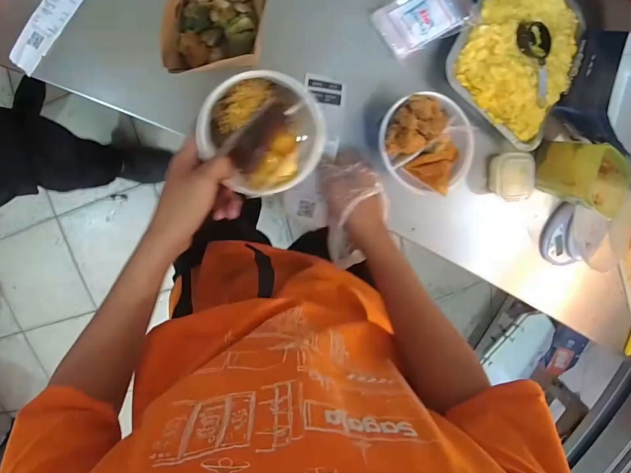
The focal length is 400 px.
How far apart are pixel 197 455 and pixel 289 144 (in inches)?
11.51

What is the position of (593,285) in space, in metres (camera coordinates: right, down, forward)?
(0.581, 0.099, 0.684)

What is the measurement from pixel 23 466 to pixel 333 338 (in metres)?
0.303

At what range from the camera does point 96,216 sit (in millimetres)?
1241

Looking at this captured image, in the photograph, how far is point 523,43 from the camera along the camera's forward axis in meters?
0.474

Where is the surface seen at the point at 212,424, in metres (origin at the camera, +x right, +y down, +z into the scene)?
(-0.072, 0.138, 0.265)

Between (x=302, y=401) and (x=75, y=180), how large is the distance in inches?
33.81

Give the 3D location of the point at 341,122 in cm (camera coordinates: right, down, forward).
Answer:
(3.5, -14.6, 50.8)

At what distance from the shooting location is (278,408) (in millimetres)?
280

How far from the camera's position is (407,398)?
0.331m

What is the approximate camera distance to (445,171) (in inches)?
19.30

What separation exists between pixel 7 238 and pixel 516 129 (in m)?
1.575

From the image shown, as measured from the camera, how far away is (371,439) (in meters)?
0.256

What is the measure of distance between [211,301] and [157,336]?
7.9 cm

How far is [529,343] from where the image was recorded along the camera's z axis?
139.8 cm

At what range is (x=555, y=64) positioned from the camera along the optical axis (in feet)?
1.622

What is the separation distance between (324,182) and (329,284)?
137 mm

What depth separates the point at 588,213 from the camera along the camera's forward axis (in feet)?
1.971
